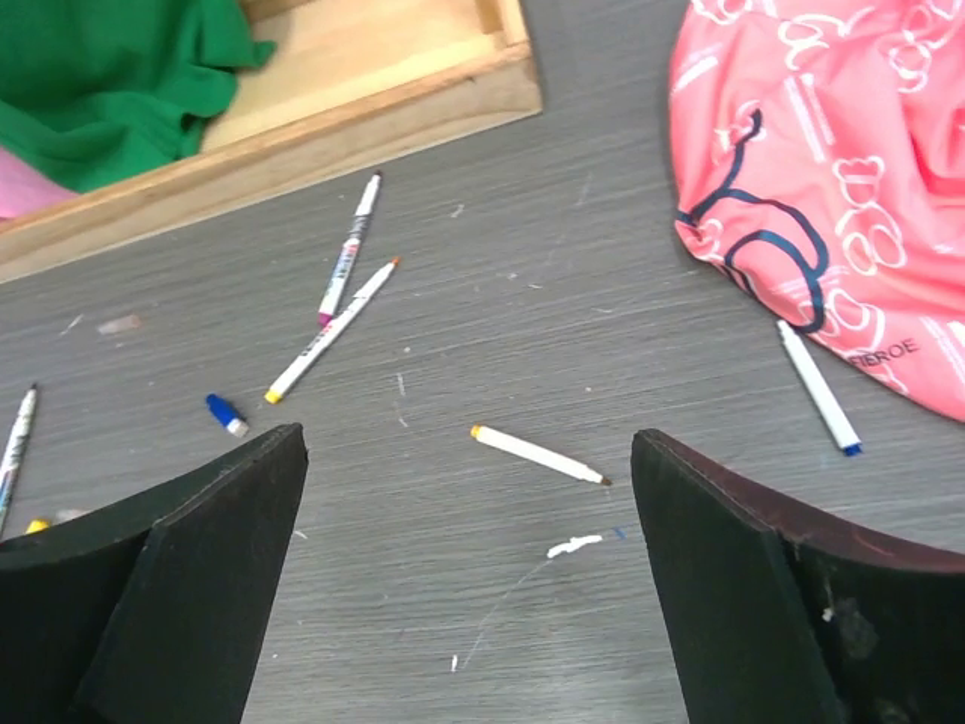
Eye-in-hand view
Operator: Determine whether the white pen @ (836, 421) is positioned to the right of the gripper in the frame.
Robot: Yes.
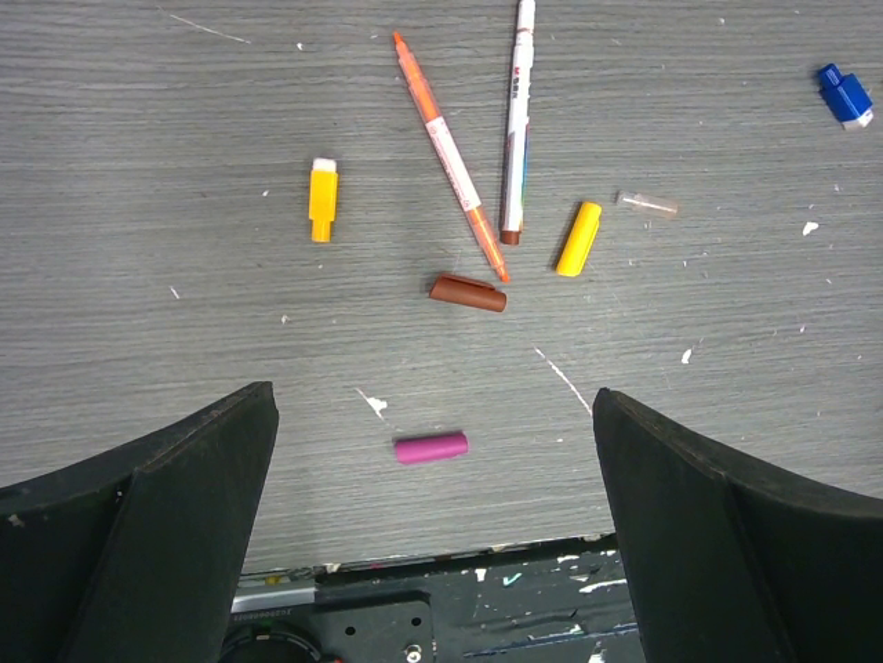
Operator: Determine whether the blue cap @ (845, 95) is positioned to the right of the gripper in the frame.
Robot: Yes.
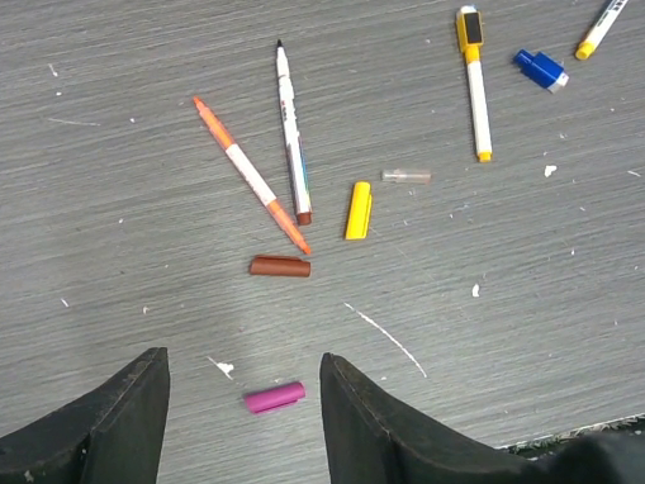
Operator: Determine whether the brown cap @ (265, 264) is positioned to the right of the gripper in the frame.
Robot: Yes.
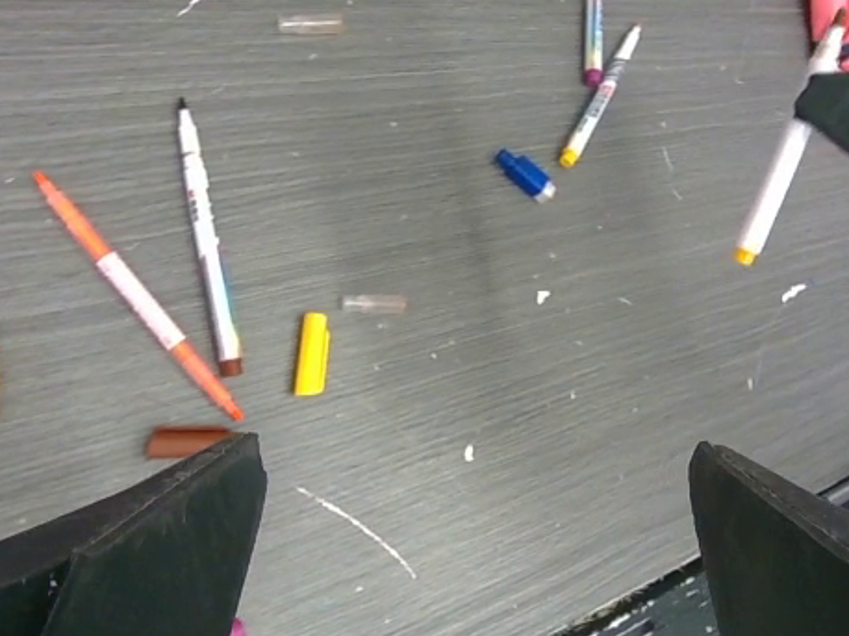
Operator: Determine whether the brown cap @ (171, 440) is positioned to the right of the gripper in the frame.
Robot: No.
